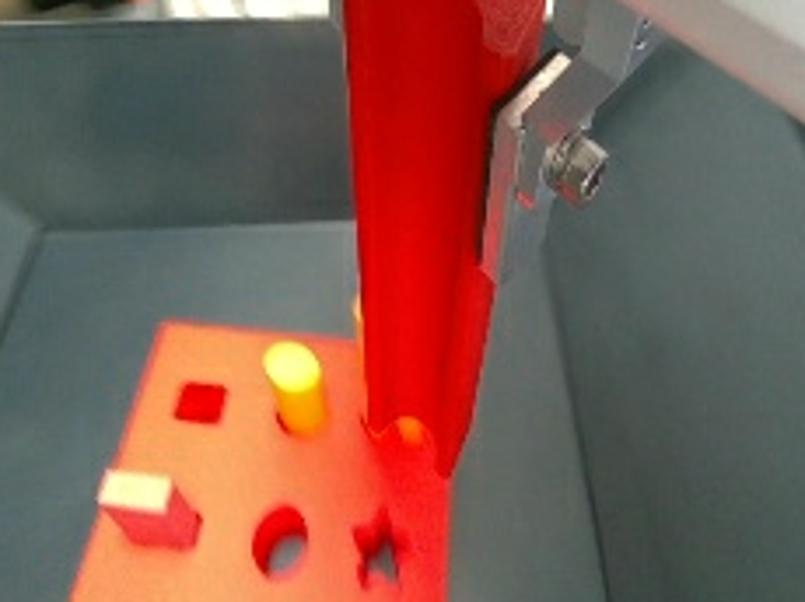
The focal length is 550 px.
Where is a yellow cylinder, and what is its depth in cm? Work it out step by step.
Pixel: (295, 372)
Edges: (273, 395), (323, 379)
Size in the image = sqrt((323 - 273)**2 + (395 - 379)**2) = 52 px
Real size ~ 3.4 cm
Depth = focal length * real size / size in the image = 550 * 3.4 / 52 = 36.0 cm
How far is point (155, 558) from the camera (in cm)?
34.5
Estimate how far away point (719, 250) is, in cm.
39.2
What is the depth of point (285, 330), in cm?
48.5
